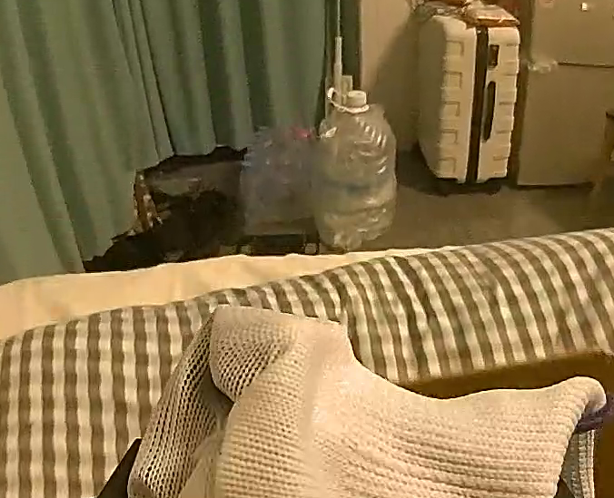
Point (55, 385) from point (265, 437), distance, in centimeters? 34.5 cm
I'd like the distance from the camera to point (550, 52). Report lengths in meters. 1.686 m
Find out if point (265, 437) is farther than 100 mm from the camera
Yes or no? no
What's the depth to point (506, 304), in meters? 0.447 m
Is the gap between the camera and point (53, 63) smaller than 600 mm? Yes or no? no
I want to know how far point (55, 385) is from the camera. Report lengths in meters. 0.368 m
